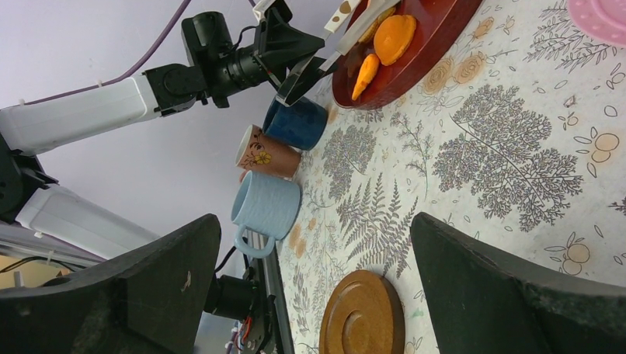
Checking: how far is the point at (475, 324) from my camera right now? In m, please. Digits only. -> 0.089
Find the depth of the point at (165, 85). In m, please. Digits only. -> 0.461
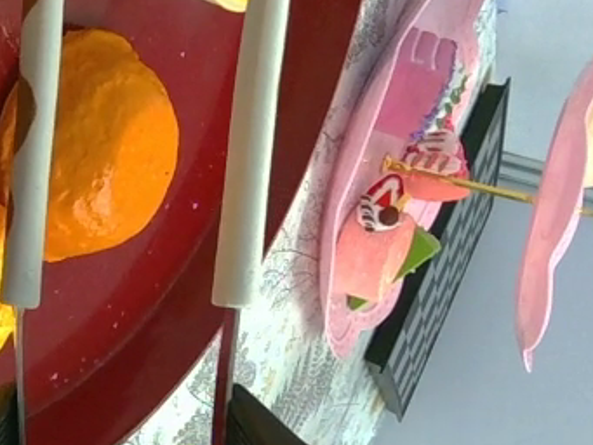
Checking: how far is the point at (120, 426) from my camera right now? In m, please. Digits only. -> 0.239
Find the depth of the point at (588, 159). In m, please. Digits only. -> 0.399
